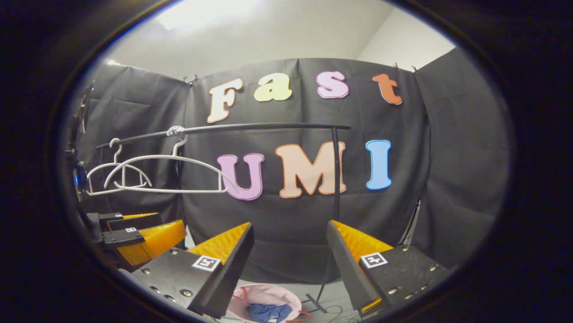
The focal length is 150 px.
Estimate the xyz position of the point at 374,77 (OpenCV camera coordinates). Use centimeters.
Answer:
(57.9, -63.7, 70.3)

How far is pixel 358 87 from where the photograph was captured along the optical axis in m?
0.72

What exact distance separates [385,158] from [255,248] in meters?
0.97

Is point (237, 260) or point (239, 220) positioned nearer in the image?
point (237, 260)

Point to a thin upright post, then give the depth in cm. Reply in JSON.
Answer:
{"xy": [336, 169], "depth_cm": 42.5}

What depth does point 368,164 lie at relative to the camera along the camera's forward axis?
684mm

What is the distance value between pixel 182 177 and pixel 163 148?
0.27 meters

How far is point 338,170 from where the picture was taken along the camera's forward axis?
0.43 metres

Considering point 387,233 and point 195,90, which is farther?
point 195,90

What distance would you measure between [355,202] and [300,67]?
3.335 ft

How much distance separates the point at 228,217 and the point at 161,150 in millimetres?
672

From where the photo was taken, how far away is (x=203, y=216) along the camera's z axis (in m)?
0.82

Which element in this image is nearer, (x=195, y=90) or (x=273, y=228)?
(x=273, y=228)

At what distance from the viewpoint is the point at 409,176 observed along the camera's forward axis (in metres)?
0.63

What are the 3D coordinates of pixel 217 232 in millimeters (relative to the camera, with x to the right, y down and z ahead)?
(-464, 532, 795)

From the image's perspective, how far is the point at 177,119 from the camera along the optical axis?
2.776 feet

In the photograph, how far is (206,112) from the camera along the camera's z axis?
2.906 ft

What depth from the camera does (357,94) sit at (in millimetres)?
715
